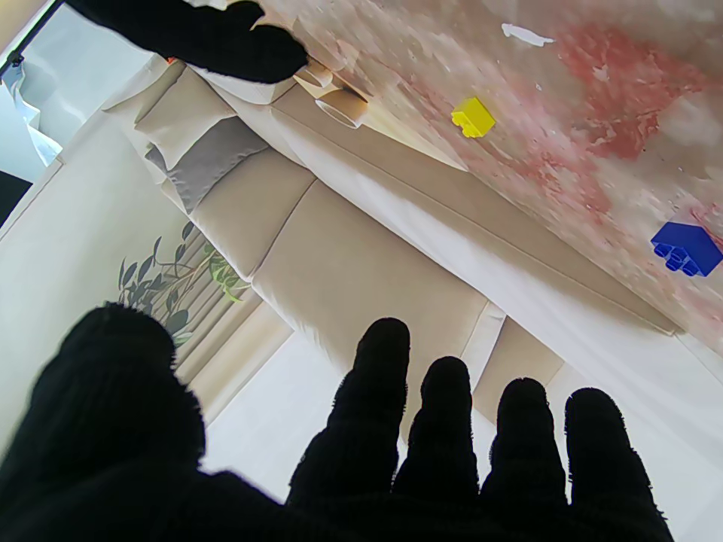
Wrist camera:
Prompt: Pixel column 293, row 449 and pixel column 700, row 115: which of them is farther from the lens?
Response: pixel column 293, row 449

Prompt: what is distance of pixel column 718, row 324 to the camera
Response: 0.337 m

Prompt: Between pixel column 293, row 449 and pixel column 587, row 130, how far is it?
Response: 0.542 m

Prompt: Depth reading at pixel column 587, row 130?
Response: 0.258 m

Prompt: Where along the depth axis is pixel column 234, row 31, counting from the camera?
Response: 0.269 m

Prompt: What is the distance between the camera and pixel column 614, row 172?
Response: 0.275 m

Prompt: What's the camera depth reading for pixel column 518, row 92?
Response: 0.292 m

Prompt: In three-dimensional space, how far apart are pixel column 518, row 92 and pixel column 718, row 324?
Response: 0.283 m

